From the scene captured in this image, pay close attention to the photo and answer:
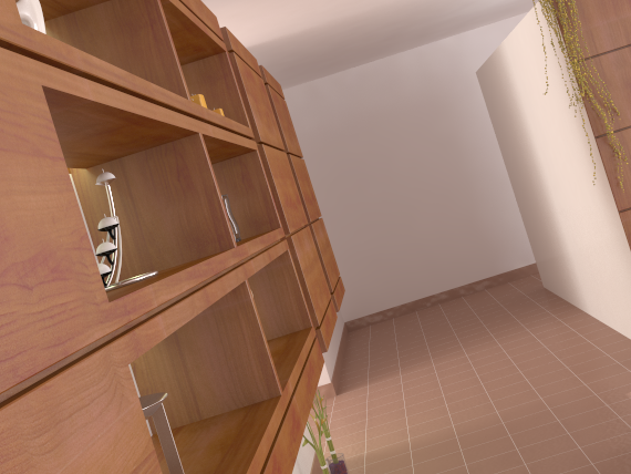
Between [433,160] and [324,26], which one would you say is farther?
[433,160]

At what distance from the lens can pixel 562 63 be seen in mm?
5164

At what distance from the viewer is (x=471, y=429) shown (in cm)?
495

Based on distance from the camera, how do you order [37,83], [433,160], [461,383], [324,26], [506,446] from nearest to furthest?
[37,83], [506,446], [461,383], [324,26], [433,160]

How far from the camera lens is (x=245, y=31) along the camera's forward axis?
6.24 meters

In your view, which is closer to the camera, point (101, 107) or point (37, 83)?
point (37, 83)

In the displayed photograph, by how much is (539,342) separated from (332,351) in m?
1.83

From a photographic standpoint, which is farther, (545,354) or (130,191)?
(545,354)

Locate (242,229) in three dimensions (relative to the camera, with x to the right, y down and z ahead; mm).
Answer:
(-237, -25, 3235)

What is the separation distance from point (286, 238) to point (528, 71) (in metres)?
3.26

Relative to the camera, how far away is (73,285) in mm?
1049

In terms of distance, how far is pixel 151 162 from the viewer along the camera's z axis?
2179 millimetres

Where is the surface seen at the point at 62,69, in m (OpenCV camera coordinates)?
(-0.33, -0.22, 1.30)

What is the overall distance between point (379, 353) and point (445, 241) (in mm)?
2115

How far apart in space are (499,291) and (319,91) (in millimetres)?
2651

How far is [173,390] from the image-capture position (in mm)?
2201

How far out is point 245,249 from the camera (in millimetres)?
2305

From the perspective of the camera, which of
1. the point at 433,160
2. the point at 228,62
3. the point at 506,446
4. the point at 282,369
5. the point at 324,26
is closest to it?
the point at 282,369

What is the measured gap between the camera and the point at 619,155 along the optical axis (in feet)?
16.3

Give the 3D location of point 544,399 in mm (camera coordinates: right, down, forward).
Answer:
(1174, 831, 5057)

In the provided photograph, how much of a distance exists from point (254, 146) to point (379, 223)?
6681 mm

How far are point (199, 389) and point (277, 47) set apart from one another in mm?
5276

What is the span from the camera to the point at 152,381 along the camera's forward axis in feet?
7.23
